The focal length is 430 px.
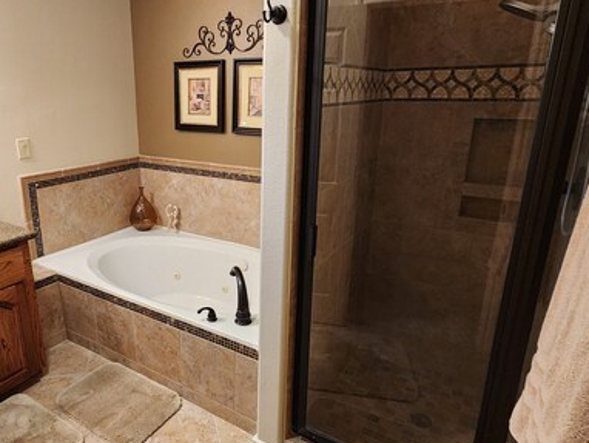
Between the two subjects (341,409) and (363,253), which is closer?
(341,409)

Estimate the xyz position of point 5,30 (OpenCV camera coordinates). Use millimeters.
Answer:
(-1561, -1035, 2048)

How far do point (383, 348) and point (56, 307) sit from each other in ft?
6.14

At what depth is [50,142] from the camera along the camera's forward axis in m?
2.39

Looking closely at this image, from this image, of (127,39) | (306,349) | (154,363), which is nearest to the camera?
(306,349)

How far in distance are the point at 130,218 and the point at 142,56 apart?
1.16 meters

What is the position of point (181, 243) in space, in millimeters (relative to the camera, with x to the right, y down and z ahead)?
(-799, 149, 2853)

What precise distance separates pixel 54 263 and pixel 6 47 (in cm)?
125

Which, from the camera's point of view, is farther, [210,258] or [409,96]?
[210,258]

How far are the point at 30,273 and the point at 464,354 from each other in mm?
2103

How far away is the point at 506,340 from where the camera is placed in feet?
4.58

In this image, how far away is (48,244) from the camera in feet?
8.11

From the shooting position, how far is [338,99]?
1687 millimetres

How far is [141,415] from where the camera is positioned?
1.97 m

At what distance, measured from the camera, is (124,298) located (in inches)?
83.5

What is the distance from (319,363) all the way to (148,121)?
6.71ft

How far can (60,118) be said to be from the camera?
243cm

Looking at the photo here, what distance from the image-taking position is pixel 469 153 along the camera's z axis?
2.25 metres

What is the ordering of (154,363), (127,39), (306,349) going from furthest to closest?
(127,39), (154,363), (306,349)

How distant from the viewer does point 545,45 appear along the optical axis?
152 centimetres

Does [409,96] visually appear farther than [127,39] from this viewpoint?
No

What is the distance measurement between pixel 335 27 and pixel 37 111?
183 centimetres

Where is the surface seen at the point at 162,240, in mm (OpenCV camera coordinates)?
(-942, 131, 2881)
